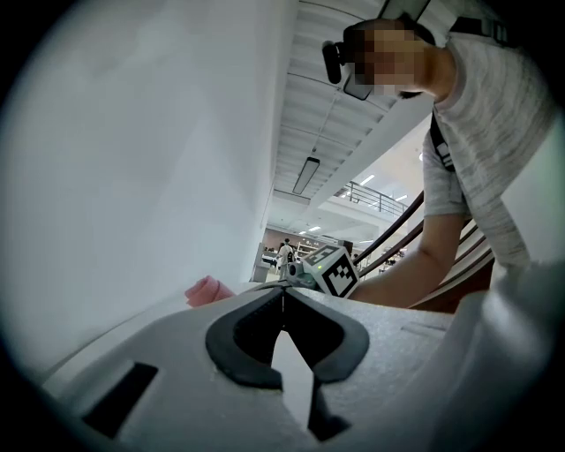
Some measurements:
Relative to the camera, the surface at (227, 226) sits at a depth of 2.4ft.
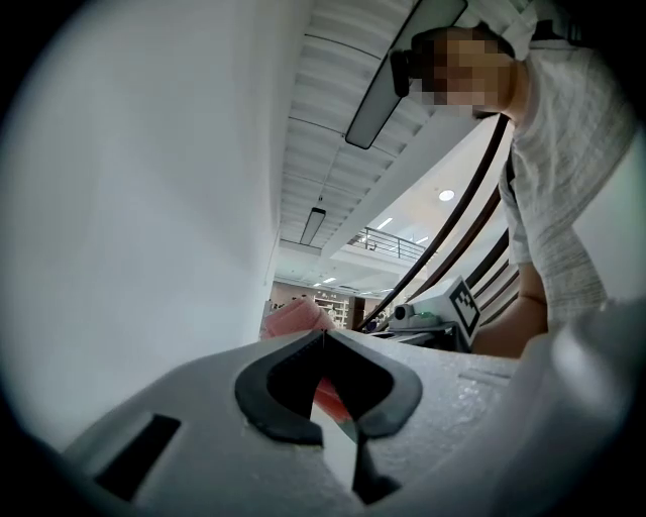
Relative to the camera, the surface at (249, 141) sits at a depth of 1.9ft.
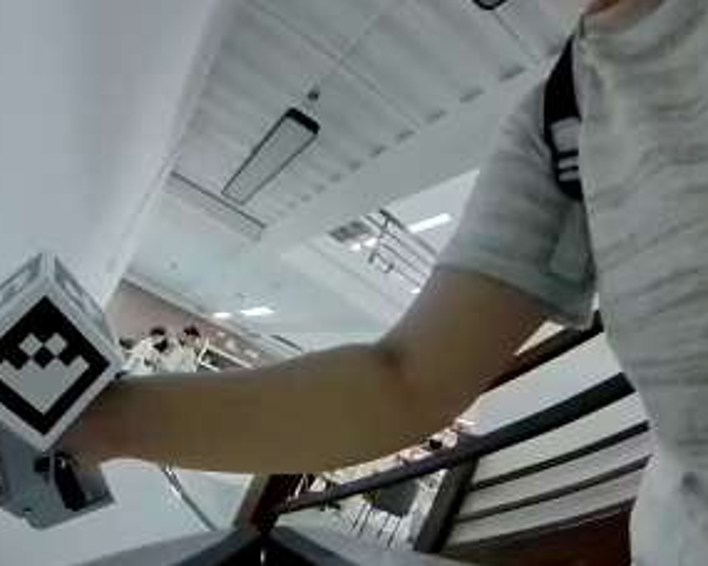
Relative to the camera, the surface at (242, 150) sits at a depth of 9.5ft.
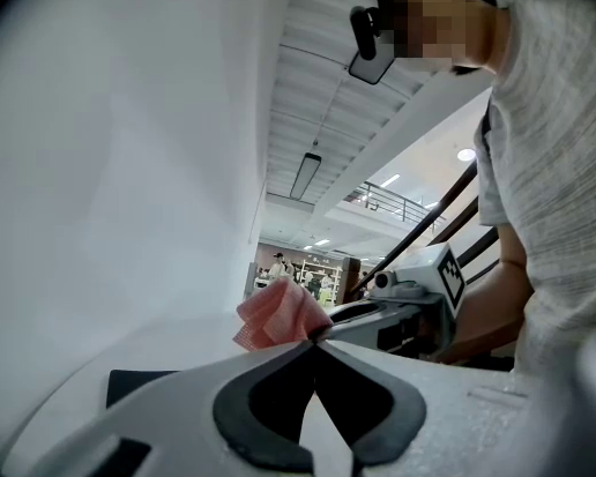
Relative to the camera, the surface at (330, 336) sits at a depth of 0.4ft.
